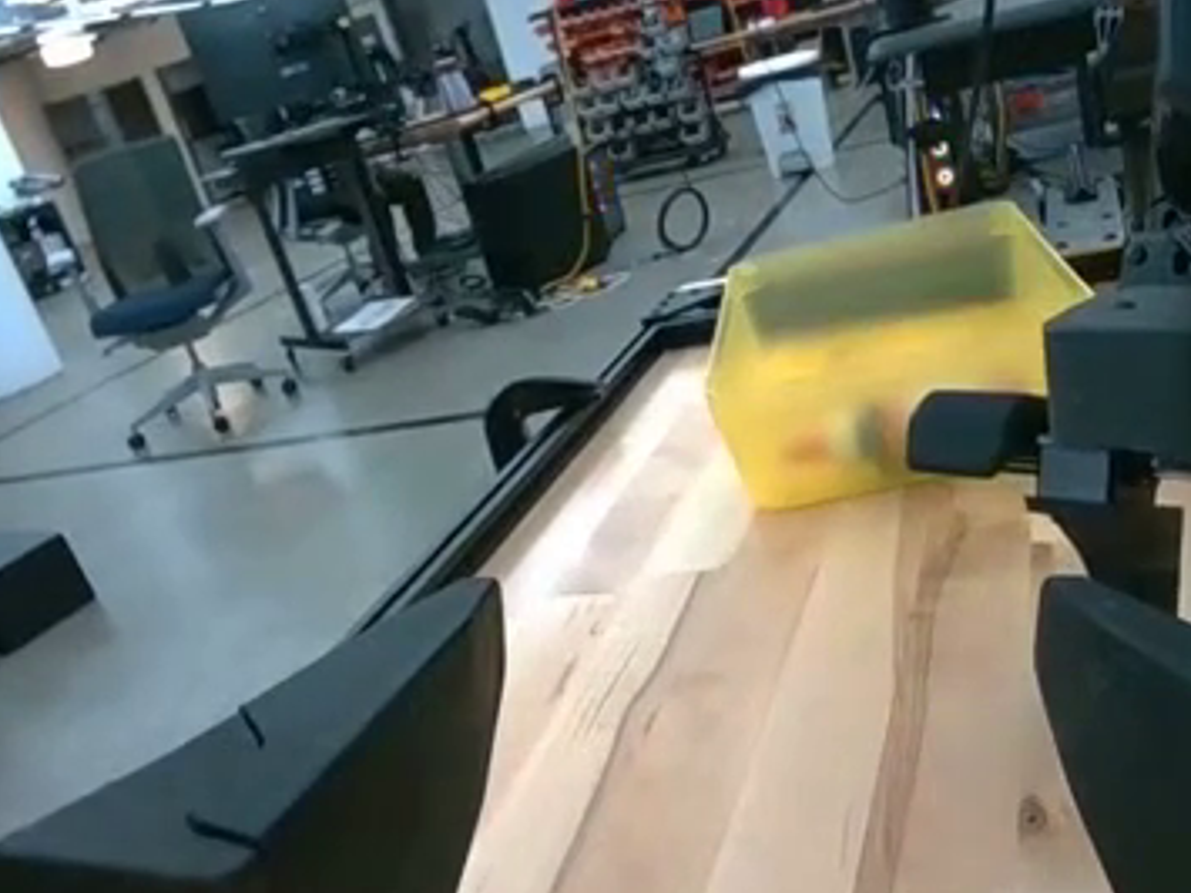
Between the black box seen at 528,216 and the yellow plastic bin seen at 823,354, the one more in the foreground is the yellow plastic bin.
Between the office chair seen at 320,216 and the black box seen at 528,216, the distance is 98.0 cm.
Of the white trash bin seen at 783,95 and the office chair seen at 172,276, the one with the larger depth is the white trash bin.
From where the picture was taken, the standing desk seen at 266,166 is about 452.8 cm away.
